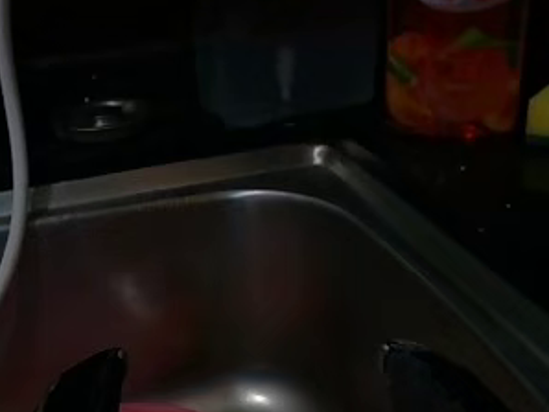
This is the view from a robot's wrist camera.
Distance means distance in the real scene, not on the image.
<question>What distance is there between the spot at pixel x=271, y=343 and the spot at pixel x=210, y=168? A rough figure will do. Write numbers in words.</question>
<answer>One hundred thirty-eight millimetres</answer>
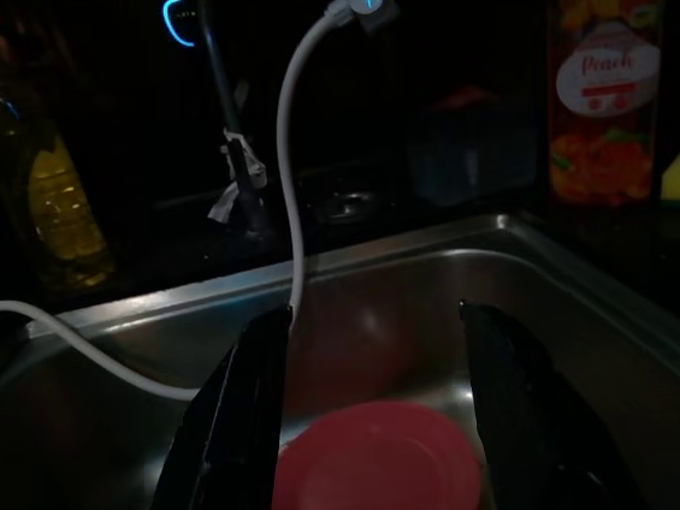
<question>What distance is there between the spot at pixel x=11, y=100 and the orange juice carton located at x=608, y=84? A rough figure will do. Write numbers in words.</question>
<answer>Five hundred twenty-seven millimetres</answer>
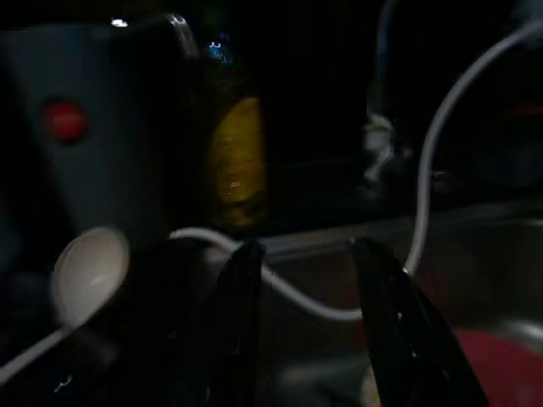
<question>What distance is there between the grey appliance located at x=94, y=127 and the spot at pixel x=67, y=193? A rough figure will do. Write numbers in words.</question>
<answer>Seventy-eight millimetres</answer>
